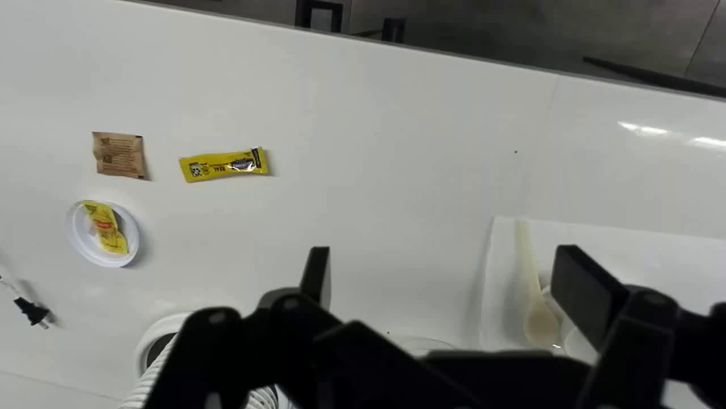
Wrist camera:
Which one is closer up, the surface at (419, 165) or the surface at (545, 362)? surface at (545, 362)
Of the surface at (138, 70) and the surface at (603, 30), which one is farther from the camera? surface at (603, 30)
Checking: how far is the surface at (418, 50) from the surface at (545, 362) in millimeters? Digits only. 340
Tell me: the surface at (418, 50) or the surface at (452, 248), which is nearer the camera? surface at (418, 50)
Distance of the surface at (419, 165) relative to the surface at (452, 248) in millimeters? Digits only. 104
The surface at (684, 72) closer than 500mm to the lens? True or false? false
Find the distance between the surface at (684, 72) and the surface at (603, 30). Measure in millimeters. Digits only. 228
